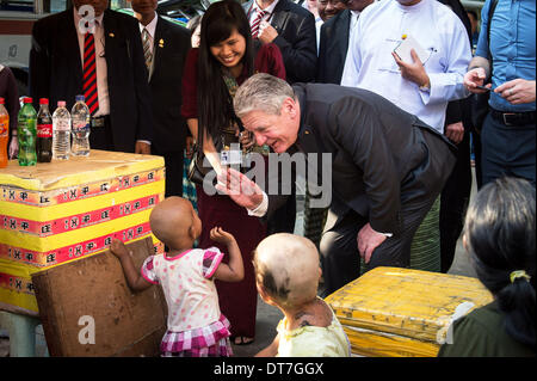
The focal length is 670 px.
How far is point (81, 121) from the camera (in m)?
3.39
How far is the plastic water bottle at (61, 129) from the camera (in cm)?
324.2
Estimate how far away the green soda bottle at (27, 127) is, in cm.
303.1
